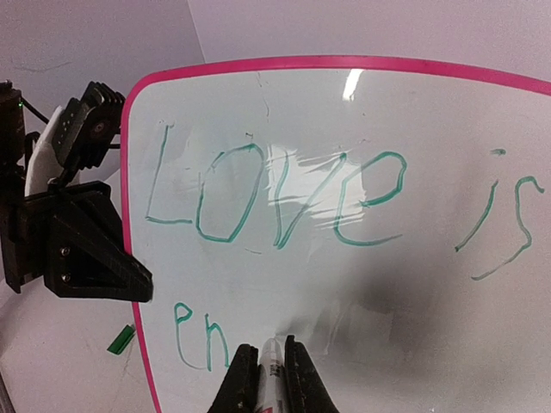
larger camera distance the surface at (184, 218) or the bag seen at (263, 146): Can't see any bag
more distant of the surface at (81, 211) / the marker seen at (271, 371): surface at (81, 211)
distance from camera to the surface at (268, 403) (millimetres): 62
